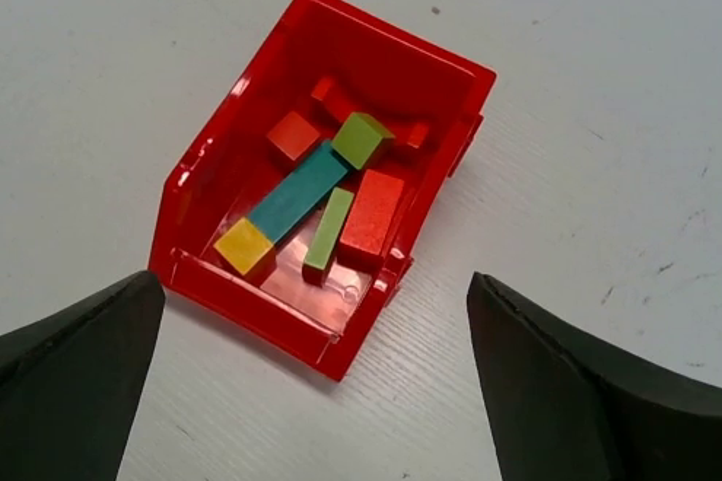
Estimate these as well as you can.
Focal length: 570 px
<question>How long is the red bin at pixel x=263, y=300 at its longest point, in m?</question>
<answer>0.18 meters</answer>
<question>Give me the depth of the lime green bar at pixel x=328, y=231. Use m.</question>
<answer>0.33 meters</answer>
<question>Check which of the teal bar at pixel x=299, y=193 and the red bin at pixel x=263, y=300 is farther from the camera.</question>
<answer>the teal bar</answer>
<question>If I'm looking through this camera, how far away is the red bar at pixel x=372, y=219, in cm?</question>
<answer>33 centimeters</answer>
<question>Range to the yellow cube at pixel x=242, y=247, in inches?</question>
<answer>13 inches</answer>
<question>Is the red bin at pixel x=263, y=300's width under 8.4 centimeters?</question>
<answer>no</answer>
